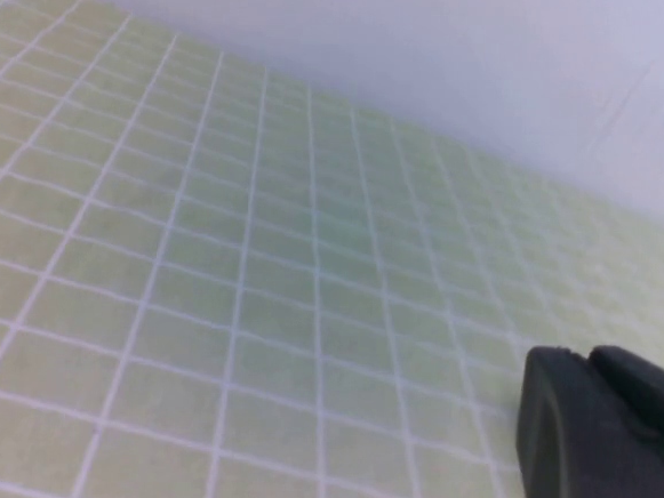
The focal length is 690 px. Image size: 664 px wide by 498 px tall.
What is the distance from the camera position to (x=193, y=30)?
753 millimetres

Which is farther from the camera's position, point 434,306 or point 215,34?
point 215,34

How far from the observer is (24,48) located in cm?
60.3

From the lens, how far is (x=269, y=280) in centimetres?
45.7

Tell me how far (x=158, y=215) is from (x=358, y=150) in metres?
0.279

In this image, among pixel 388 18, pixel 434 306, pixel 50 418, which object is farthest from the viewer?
pixel 388 18

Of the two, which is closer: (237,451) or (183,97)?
(237,451)

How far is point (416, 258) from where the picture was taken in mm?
559

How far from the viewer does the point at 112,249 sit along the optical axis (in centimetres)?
42.0

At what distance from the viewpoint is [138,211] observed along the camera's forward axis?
1.522 feet

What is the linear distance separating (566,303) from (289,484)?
0.340m

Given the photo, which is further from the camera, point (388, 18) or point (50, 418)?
point (388, 18)

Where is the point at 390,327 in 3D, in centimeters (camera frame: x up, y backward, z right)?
(-5.3, -46.6, 3.9)

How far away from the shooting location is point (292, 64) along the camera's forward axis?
30.09 inches

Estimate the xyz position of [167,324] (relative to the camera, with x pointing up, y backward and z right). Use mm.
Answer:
(-43, -384, -92)

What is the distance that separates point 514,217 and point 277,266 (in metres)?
0.320

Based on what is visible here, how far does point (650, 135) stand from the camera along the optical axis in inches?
30.82

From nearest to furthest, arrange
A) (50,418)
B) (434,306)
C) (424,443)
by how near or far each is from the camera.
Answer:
(50,418), (424,443), (434,306)

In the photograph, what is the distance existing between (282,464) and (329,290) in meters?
0.159

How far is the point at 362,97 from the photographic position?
779 millimetres

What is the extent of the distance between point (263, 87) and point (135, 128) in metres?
0.216

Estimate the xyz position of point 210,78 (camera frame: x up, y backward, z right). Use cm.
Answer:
(17.6, -70.9, -12.4)

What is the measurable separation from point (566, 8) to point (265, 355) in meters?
0.521
